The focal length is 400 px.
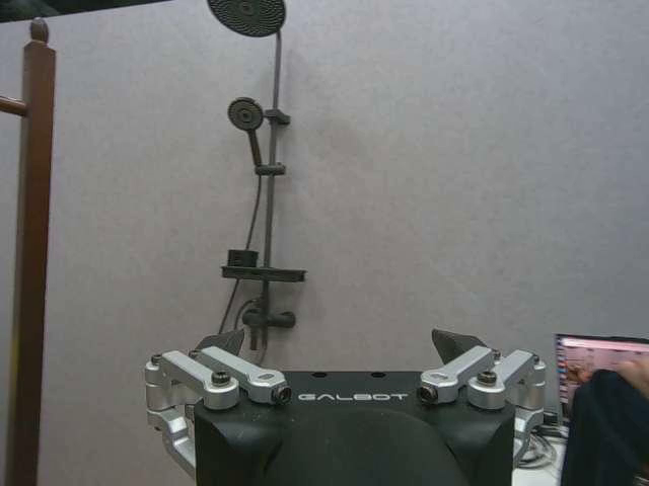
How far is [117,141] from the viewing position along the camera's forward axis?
1.625 metres

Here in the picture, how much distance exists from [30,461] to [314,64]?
134.1 cm

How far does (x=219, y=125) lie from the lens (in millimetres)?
1506

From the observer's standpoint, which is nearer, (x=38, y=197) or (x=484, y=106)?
(x=38, y=197)

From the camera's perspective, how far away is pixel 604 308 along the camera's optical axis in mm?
1173

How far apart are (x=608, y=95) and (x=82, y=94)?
76.61 inches

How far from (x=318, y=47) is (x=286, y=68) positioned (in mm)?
137

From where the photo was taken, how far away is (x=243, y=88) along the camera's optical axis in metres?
1.481

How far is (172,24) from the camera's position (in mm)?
1574

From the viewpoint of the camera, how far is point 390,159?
1342mm

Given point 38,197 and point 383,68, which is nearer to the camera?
point 38,197

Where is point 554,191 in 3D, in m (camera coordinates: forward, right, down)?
(1.216, 0.713, -0.167)

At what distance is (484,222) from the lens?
49.76 inches

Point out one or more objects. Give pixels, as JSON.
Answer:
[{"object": "black garment", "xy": [598, 430]}]

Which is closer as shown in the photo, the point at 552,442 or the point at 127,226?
the point at 552,442

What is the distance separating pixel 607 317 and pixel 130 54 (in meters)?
1.964

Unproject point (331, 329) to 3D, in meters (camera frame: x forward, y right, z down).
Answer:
(1.375, 0.035, 0.288)

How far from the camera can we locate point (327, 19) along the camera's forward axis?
1.413 metres
